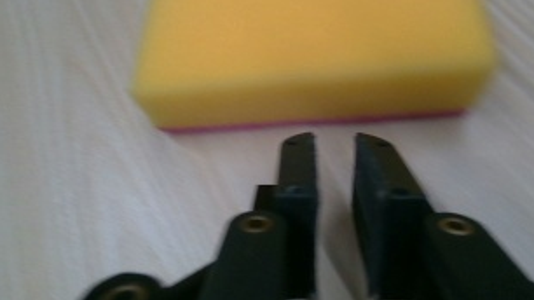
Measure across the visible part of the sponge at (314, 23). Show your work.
Actual span ≈ 10.7 cm
Opposite edges: (145, 34), (483, 14)
Apparent span = √((483 - 145)² + (34 - 14)²) = 339 px
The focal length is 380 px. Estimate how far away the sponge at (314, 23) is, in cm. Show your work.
Distance = focal length × actual span / apparent span = 380 × 10.7 / 339 = 12.0 cm
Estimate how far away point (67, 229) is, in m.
0.132
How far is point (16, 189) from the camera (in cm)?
14.1
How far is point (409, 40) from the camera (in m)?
0.112
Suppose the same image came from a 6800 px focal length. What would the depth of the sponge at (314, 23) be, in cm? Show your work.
Distance = focal length × actual span / apparent span = 6800 × 10.7 / 339 = 214.6 cm
